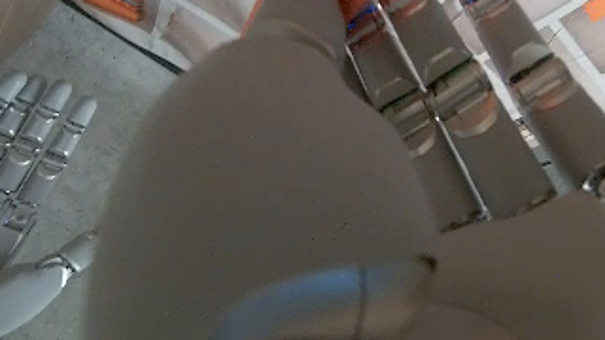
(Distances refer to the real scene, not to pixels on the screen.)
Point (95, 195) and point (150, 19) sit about 34.3 cm from each other.
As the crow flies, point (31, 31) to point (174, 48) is 24.7 cm.
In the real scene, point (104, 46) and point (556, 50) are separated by 96.1 cm, point to point.
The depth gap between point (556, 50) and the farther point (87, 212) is 33.6 cm.
